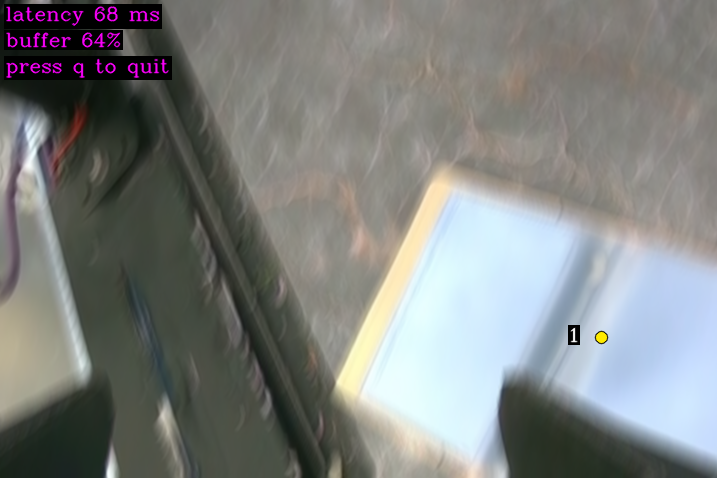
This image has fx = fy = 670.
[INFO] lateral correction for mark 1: Right
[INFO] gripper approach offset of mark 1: 2.1 inches
